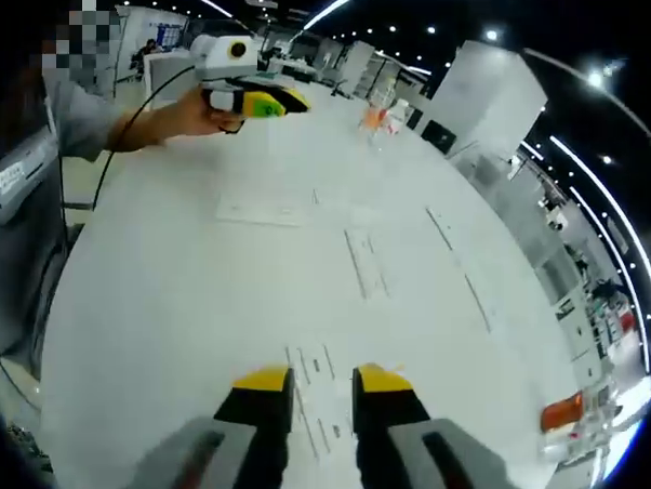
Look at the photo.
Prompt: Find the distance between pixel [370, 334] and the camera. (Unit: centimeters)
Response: 20.6 cm

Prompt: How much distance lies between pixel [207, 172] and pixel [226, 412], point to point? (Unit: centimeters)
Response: 30.3 cm

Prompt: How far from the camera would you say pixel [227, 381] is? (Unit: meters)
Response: 0.133 m

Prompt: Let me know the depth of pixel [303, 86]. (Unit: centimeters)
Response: 114.4 cm

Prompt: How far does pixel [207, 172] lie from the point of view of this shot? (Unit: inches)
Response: 11.0 in

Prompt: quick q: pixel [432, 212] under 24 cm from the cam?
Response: nope

